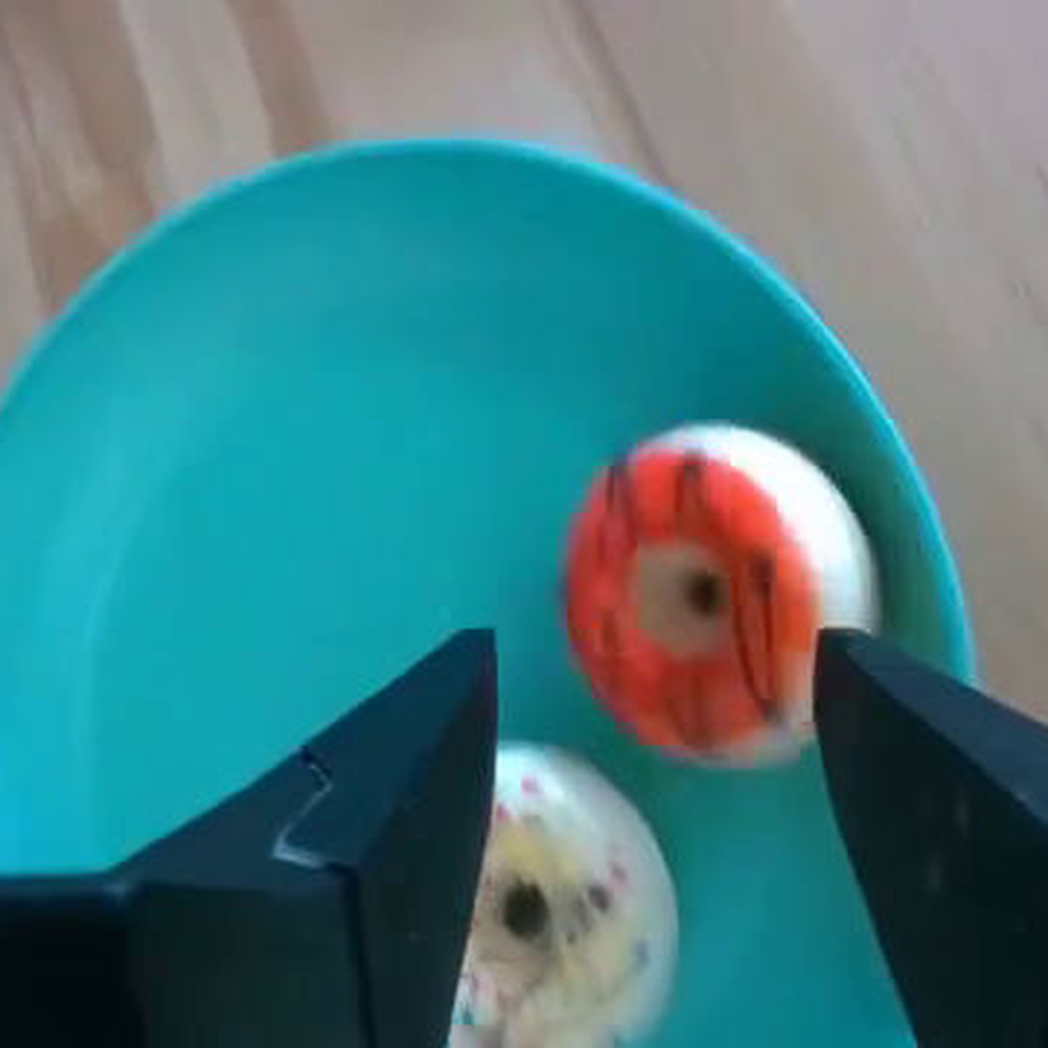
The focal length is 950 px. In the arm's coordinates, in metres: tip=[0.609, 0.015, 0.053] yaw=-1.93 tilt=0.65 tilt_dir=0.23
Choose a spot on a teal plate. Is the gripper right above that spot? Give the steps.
Teal plate: pixel (187, 525)
Where the gripper would land: (737, 685)
Offset right in the image ≈ -0.114 m
Offset up in the image ≈ 0.032 m
Image right, in the arm's axes = (cos(yaw), sin(yaw)) = (cos(-1.93), sin(-1.93)) = (-0.352, -0.936)
Image up, in the arm's axes = (-sin(yaw), cos(yaw)) = (0.936, -0.352)
Move = offset right * image right + offset up * image up = -0.114 * (-0.352, -0.936) + 0.032 * (0.936, -0.352) = (0.070, 0.095) m
Target = tip + move = (0.609, 0.015) + (0.070, 0.095) = (0.679, 0.110) m
Distance to move = sqrt(0.070^2 + 0.095^2) = 0.118 m
Lined up (within 0.02 m)? 0.118 >= 0.02, so no
